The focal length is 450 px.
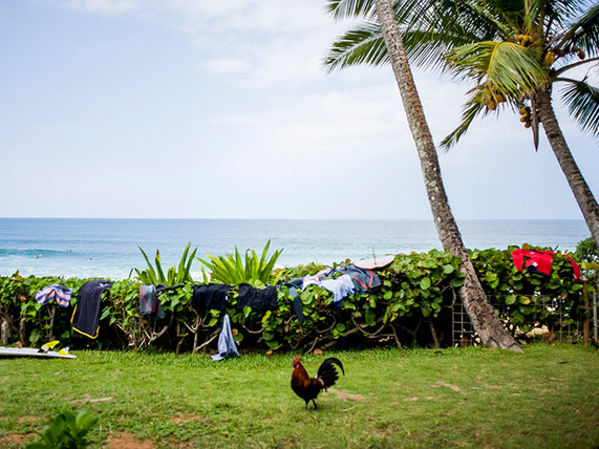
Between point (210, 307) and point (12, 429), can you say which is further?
point (210, 307)

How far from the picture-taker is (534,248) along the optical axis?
685cm

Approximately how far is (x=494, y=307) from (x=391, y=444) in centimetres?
408

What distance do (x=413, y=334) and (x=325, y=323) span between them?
1.31 meters

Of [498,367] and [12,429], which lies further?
[498,367]

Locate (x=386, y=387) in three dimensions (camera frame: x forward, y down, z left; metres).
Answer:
(4.61, 1.68, -0.89)

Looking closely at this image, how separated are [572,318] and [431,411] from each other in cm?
388

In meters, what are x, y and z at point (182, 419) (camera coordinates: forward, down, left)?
(3.78, 1.64, 0.99)

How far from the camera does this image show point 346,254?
48150 mm

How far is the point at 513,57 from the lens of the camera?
6161 mm

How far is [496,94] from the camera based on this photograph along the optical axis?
6.18 m

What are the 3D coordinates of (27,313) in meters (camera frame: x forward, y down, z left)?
(6.94, 1.37, 4.20)

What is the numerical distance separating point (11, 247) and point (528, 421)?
58052 millimetres

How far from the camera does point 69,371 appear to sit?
544 cm

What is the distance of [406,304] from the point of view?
614 centimetres

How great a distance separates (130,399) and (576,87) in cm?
1005

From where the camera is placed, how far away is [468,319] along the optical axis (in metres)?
6.65

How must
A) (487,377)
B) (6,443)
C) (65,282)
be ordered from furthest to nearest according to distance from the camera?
(65,282) > (487,377) > (6,443)

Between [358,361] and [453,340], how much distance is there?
169 centimetres

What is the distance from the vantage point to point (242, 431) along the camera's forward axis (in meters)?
3.48

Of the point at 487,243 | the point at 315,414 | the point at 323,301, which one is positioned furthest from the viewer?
the point at 487,243

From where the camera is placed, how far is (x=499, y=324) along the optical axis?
242 inches
